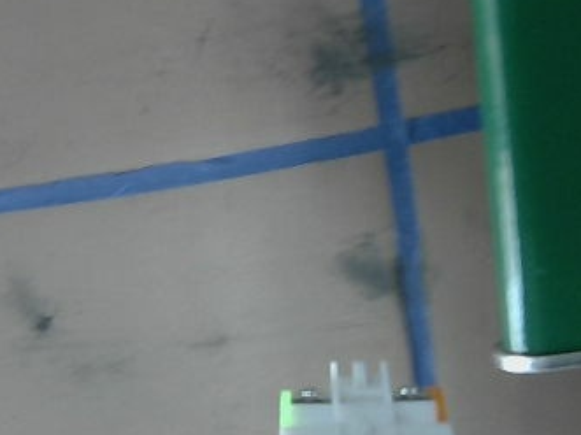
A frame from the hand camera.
A string stretched from point x=264, y=400 to point x=346, y=167 would measure 111 millimeters.
Taking depth into account, point x=392, y=244 and point x=0, y=132 are 173 millimeters apart.
The Euclidean distance from point x=225, y=360 to point x=336, y=64 measures 137 millimeters.
Looking through the camera, point x=346, y=167 is about 338 millimeters away.
From the lens, point x=392, y=244 is about 342 millimeters away.
Point x=0, y=132 appears at a camera distance of 347 millimeters.
